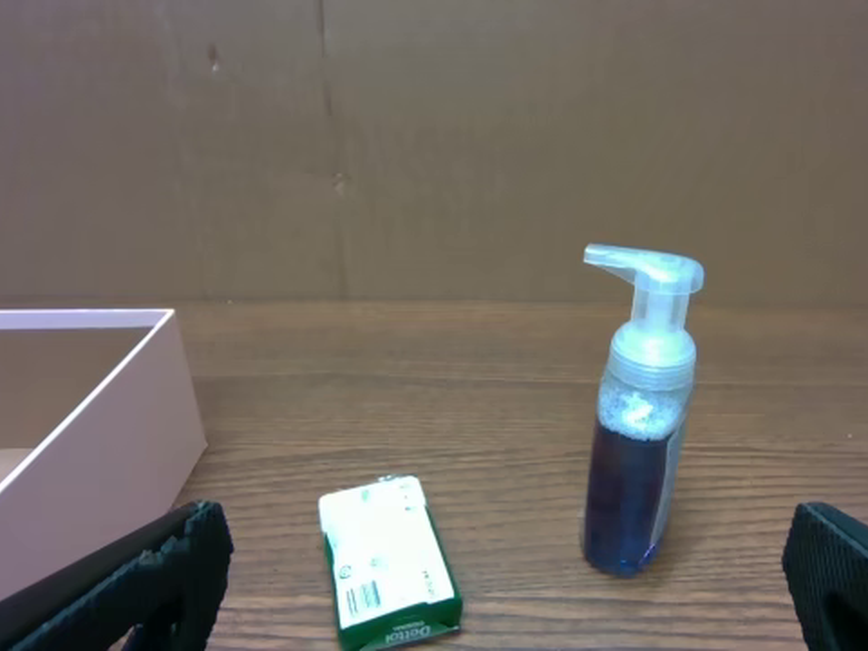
As a diptych made by cutting this image in two, which panel shows the bottle seen at (646, 380), right or left?
right
If the image were mirrored left to right before planning, on which side, right or left, would the bottle seen at (646, 380) appear?
left
